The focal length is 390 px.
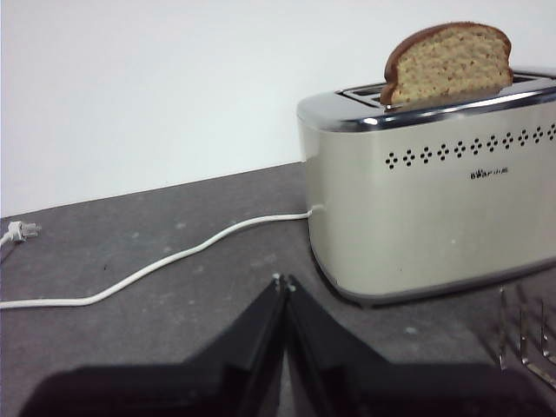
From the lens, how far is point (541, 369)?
0.933 feet

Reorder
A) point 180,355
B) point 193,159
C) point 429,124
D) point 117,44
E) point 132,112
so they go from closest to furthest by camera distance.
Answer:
point 429,124 < point 180,355 < point 117,44 < point 132,112 < point 193,159

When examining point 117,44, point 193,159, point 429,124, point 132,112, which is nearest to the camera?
point 429,124

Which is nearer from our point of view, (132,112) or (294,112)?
(132,112)

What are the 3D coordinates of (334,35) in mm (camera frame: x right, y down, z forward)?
(93, -323, 736)

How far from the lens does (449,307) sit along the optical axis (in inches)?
14.00

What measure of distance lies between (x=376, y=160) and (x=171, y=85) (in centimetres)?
51.7

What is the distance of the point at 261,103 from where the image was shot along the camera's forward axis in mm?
749

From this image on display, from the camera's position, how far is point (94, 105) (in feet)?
2.220

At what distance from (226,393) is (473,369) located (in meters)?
0.035

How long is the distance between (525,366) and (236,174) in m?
0.583

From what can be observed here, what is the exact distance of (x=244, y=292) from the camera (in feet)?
1.359

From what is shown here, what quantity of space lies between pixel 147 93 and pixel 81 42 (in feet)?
0.402

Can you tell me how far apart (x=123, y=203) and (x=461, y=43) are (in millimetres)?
587

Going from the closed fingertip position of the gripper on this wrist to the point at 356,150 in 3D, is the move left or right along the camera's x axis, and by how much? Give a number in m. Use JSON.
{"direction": "right", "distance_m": 0.054}

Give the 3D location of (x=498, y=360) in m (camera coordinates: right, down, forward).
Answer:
(0.160, 0.114, 0.297)

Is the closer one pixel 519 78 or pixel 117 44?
pixel 519 78

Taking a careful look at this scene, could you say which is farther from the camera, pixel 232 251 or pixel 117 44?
pixel 117 44

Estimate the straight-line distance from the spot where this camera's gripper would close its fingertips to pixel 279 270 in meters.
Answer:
0.314

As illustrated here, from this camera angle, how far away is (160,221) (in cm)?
60.8

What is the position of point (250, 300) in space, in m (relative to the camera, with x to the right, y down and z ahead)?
(-0.035, 0.093, 0.400)

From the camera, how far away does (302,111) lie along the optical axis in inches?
14.26

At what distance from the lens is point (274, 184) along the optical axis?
0.696m

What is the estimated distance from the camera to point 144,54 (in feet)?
2.195

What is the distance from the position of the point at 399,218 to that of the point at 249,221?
0.908 ft

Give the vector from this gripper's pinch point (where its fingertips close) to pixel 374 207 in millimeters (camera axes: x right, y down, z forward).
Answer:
(71, -28, 178)

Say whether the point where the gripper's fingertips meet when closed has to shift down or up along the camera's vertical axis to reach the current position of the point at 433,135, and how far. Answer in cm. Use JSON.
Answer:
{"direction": "up", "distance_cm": 8.1}
